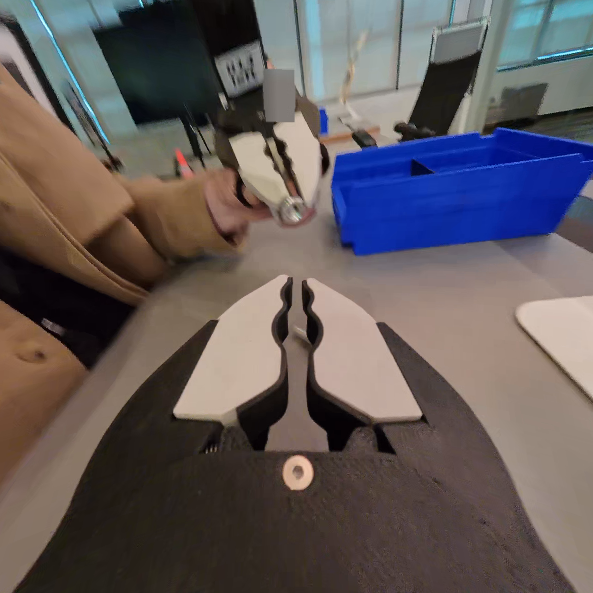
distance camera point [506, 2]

approx. 3.331 m

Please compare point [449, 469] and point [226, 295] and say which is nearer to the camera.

point [449, 469]

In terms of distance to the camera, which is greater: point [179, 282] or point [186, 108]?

point [186, 108]

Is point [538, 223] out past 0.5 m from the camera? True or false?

false

